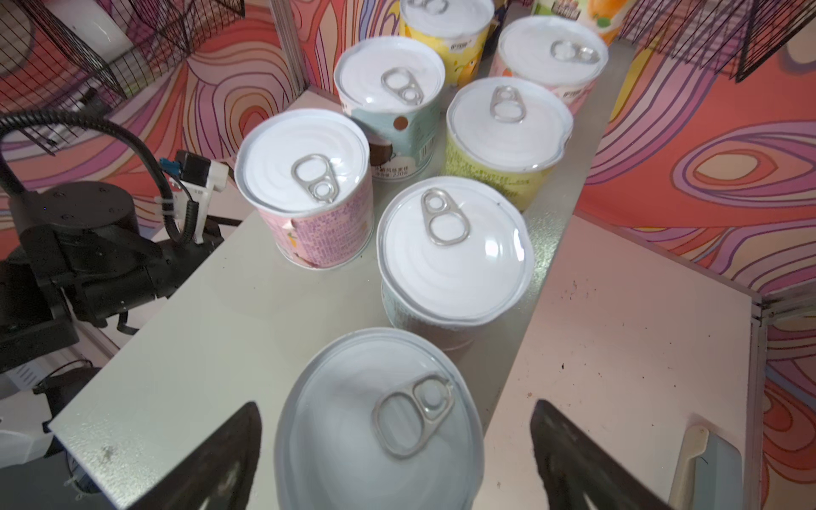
Calculate the end-effector-frame translation, excluding approach, that aligns the gripper with the pink-labelled can seen at x=301, y=165. Report lengths in centimetres.
About 4.9 cm to the left and 5.7 cm up.
Fingertips to the white-lidded tin seen at x=454, y=248: how far? Report lengths in centimetres.
Looks like 7.7 cm.
Calculate the end-effector-frame translation, excluding approach, that aligns the gripper with the pale-labelled can seen at x=508, y=119. Report lengths in centimetres.
You'd go 7.4 cm to the right and 7.8 cm up.
